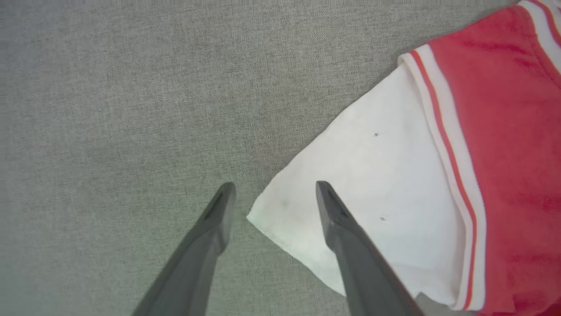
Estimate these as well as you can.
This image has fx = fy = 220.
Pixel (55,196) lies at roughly 13.3 centimeters from the camera.
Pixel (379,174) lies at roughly 12.8 centimeters from the camera.
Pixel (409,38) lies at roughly 12.0 centimeters from the camera.
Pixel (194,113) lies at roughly 12.6 centimeters from the camera.
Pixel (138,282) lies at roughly 13.7 centimeters from the camera.
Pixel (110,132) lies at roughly 12.8 centimeters from the camera.
